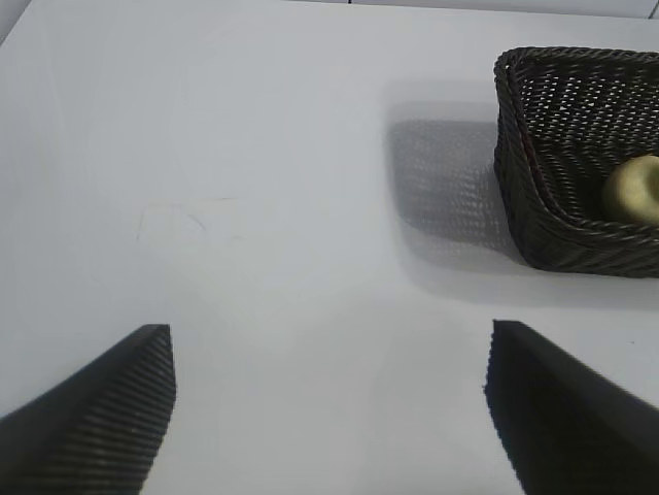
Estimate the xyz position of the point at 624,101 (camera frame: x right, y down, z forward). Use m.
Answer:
(0.256, -0.118, 0.476)

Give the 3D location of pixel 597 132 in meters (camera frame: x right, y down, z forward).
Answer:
(0.242, -0.094, 0.495)

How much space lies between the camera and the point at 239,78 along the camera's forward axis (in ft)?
1.836

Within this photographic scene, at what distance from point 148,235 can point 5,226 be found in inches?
4.34

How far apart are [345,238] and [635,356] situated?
23.3cm

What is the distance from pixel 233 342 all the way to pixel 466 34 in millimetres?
475

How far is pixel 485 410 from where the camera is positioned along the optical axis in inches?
14.17

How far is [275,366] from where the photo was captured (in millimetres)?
368

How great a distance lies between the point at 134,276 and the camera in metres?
0.402

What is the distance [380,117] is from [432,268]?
0.612 ft

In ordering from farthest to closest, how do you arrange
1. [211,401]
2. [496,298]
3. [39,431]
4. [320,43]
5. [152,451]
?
[320,43] → [496,298] → [211,401] → [152,451] → [39,431]

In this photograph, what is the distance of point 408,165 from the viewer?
0.500 meters

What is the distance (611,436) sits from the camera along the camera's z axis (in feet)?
0.254

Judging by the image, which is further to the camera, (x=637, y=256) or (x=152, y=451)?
(x=637, y=256)

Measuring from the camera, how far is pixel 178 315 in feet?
1.266

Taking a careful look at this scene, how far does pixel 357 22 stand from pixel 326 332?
41.6 cm

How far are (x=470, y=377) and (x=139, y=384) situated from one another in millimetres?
310

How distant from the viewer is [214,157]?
486 millimetres

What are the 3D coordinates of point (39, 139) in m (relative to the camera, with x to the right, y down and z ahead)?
(-0.267, -0.085, 0.483)

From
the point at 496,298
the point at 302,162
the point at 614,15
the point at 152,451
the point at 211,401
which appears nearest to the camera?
the point at 152,451

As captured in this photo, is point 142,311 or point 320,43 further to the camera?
point 320,43

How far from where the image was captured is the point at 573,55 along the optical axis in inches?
17.64

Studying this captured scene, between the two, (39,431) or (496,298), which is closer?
(39,431)
